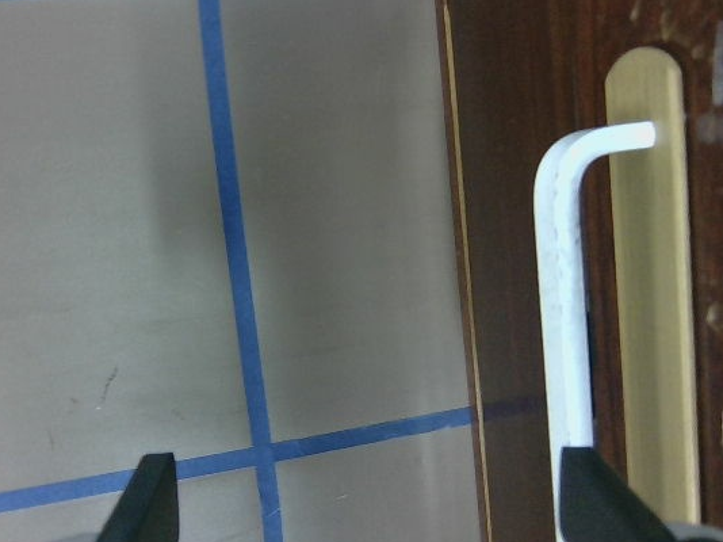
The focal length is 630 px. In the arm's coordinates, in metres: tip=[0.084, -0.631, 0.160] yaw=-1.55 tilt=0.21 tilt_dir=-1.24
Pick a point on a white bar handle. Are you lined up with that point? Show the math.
White bar handle: at (563, 319)
Where the gripper would land: (277, 334)
Offset right in the picture ≈ 0.064 m
Offset up in the picture ≈ 0.033 m
Picture right, in the arm's axes = (cos(yaw), sin(yaw)) = (cos(-1.55), sin(-1.55)) = (0.021, -1.000)
Picture up, in the arm's axes = (-sin(yaw), cos(yaw)) = (1.000, 0.021)
Move = offset right · picture right + offset up · picture up = 0.064 · (0.021, -1.000) + 0.033 · (1.000, 0.021) = (0.034, -0.063) m
New position = tip + move = (0.084, -0.631) + (0.034, -0.063) = (0.118, -0.694) m
Distance to move = √(0.034² + (-0.063)²) = 0.072 m
Lined up (within 0.02 m)? 0.072 ≥ 0.02, so no
